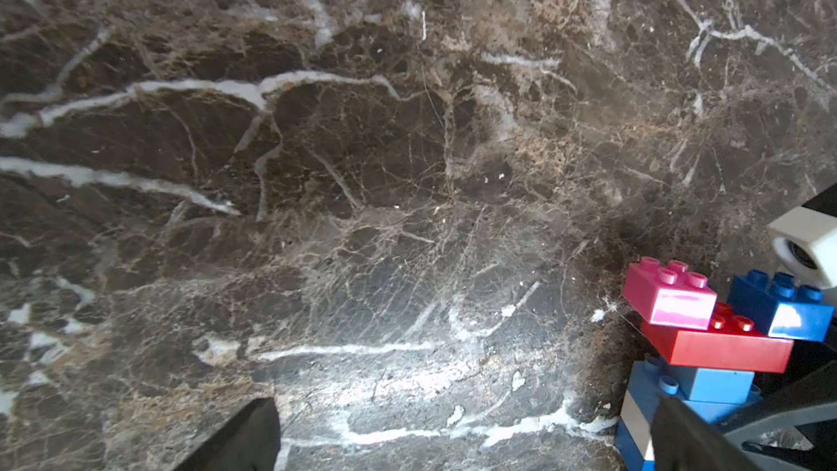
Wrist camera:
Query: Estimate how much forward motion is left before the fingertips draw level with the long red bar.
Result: The gripper's remaining advance to be level with the long red bar is 78 millimetres.
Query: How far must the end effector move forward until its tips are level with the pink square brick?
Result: The approach-axis offset between the TCP and the pink square brick is 84 millimetres.
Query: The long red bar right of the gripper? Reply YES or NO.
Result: YES
